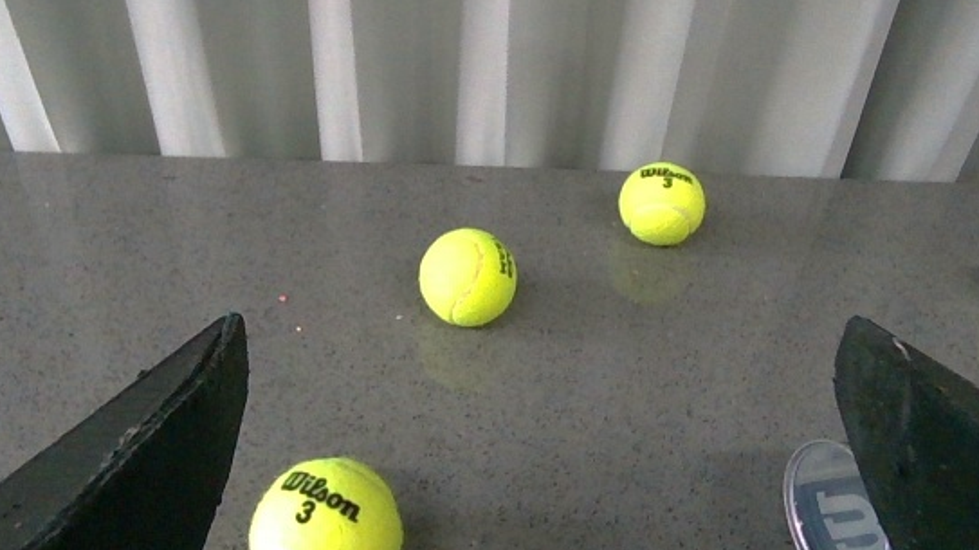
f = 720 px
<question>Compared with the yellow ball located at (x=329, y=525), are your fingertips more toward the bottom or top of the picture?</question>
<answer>Top.</answer>
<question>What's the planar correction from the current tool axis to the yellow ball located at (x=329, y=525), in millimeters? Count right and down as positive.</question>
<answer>[-69, 205]</answer>
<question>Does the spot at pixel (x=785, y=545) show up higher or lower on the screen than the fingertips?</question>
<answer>Lower.</answer>
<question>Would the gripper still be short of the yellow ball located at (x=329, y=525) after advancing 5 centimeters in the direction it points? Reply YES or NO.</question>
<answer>YES.</answer>
